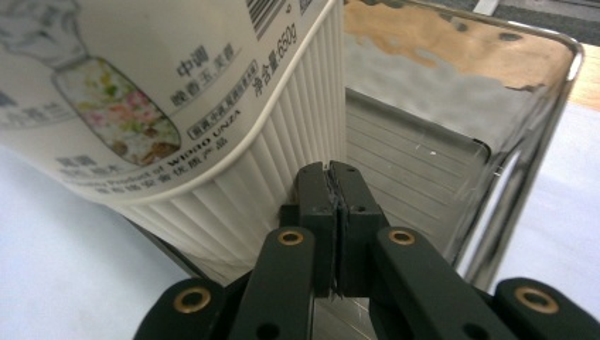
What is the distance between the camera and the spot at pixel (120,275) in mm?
176

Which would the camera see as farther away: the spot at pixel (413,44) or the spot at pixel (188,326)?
spot at pixel (413,44)

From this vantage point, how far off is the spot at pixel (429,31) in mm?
153

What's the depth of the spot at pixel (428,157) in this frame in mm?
186

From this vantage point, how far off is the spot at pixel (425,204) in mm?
172

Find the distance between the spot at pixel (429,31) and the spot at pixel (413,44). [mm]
11

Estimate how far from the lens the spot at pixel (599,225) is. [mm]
156

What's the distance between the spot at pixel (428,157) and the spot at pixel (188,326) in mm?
170

